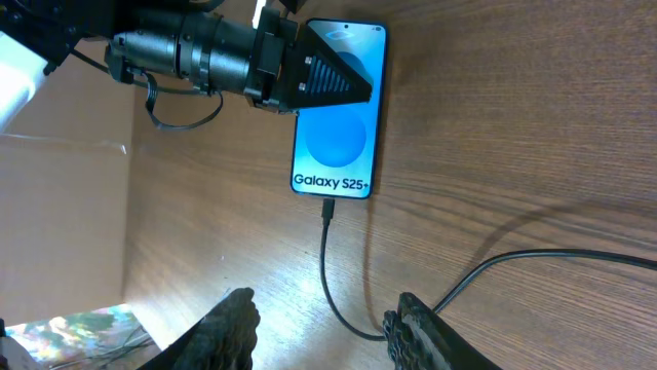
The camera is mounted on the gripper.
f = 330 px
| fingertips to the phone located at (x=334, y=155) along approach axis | 22 cm |
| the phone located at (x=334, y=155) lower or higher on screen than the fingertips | higher |
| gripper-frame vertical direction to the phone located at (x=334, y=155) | down |
